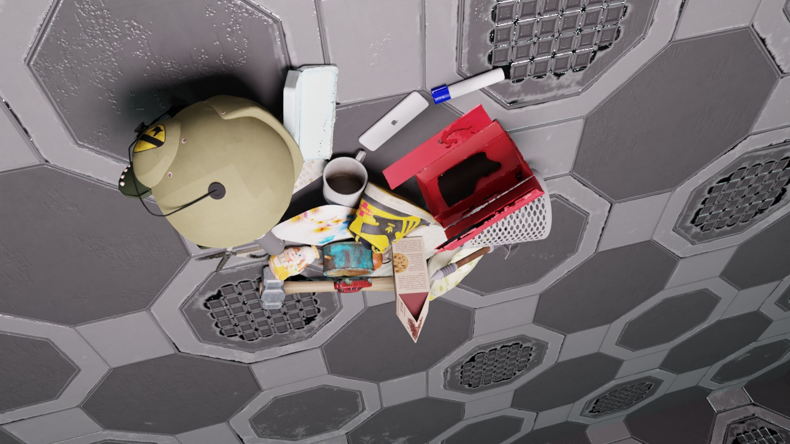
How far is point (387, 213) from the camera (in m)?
1.092
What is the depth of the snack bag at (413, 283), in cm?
122.4
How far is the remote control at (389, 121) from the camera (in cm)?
106.8
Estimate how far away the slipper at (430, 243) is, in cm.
132.7
